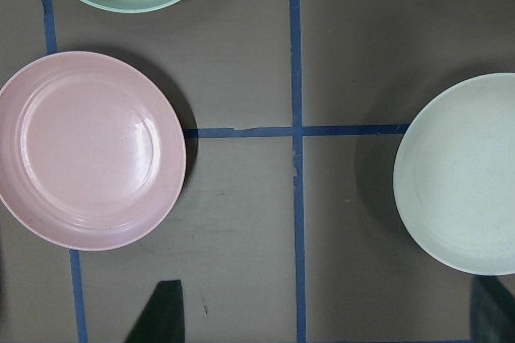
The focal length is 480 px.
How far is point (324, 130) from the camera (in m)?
0.49
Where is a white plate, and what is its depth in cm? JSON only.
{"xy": [500, 173], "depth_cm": 48.1}
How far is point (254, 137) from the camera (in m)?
0.49
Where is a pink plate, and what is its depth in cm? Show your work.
Pixel: (83, 151)
Edges: (1, 88), (168, 213)
Size in the image = sqrt((168 - 1)^2 + (213 - 88)^2) = 209 px
Real size: about 20.4 cm
Distance from the camera = focal length * real size / size in the image = 480 * 20.4 / 209 = 46.9 cm
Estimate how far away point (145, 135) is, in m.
0.49
